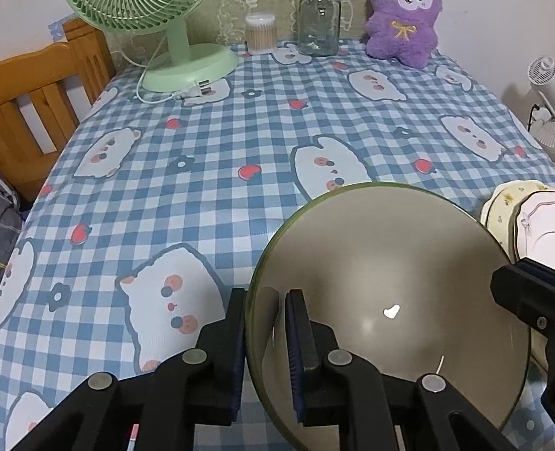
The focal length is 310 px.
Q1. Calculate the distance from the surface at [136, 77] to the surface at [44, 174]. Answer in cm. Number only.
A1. 47.3

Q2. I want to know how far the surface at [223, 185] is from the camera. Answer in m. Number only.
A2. 0.293

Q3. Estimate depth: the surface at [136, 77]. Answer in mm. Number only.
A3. 478

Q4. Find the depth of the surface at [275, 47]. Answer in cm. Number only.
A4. 49.9

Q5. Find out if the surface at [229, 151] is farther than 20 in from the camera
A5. no

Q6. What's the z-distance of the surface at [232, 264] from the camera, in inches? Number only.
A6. 9.4

